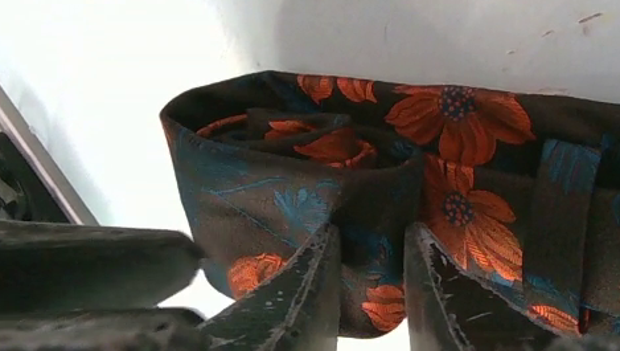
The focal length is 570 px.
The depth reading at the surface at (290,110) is 0.179 m.
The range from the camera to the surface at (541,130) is 0.127 m.
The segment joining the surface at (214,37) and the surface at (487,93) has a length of 0.109 m.
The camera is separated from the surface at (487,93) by 0.136 m.
